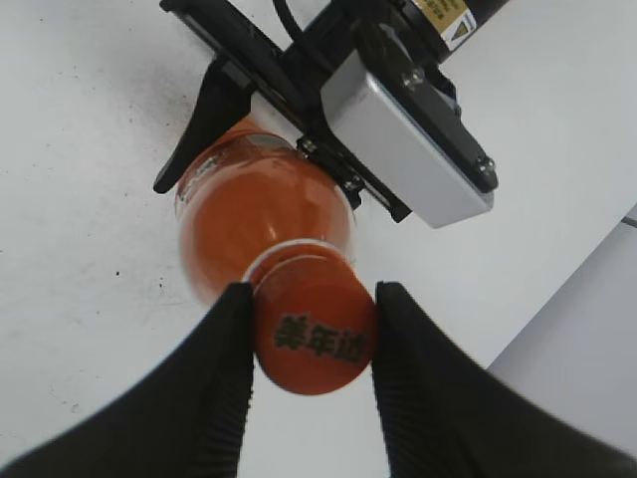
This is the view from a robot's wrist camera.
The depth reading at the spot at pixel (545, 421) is 0.067 metres.
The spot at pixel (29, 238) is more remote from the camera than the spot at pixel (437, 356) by 0.222 metres.
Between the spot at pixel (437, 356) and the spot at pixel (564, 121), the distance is 0.399 metres.
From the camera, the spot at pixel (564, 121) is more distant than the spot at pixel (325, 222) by 0.257 metres.
